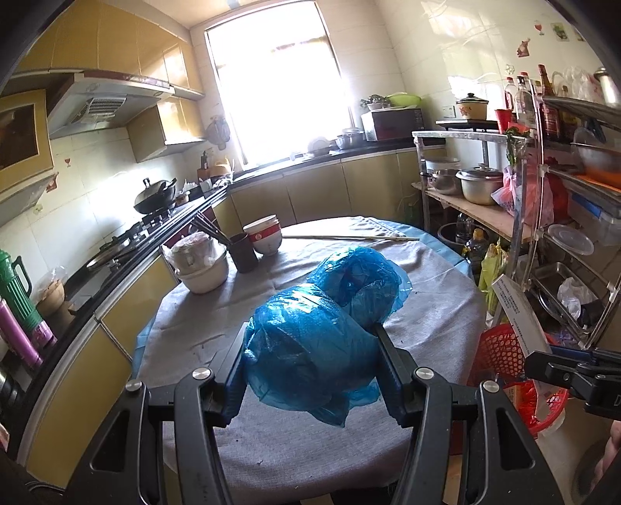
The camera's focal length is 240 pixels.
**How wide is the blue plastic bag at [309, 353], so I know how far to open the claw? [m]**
0.055 metres

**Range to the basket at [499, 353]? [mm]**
369 millimetres

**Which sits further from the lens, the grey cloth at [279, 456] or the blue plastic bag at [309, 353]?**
The grey cloth

